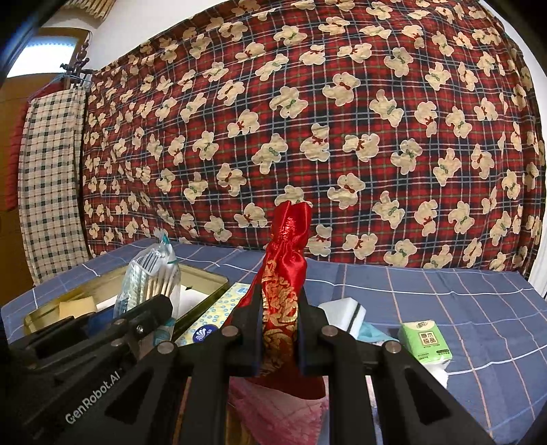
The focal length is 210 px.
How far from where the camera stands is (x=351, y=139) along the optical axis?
0.353 meters

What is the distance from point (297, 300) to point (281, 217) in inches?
2.04

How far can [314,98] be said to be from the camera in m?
0.338

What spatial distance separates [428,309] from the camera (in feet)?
0.817

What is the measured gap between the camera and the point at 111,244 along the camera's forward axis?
0.705 m

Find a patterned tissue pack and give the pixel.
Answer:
(211,318)

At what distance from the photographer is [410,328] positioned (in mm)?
187

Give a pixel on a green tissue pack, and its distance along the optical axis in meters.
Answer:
(426,341), 0.161 meters

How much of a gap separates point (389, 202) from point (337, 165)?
0.427ft

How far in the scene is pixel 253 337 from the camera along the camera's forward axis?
7.7 centimetres

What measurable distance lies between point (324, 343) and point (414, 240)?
1.369ft

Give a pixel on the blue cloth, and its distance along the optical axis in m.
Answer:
[444,294], 0.276 m

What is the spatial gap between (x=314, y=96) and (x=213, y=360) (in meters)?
0.426

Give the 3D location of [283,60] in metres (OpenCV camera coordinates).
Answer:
(0.017, -0.379, 0.336)

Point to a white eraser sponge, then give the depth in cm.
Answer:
(345,313), 18.2 cm

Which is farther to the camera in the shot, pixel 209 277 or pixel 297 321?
pixel 209 277

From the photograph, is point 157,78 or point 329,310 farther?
point 157,78

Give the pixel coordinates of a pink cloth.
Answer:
(283,414)

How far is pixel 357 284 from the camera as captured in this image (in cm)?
34.4

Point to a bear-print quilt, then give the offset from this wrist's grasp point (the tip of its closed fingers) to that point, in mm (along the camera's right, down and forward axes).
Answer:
(307, 119), offset (59, -259, 229)

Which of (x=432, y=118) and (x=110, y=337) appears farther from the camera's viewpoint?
(x=432, y=118)

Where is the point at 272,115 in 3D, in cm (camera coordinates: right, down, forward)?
(-0.6, -23.9, 37.2)

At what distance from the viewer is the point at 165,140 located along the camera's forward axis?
46.3 centimetres
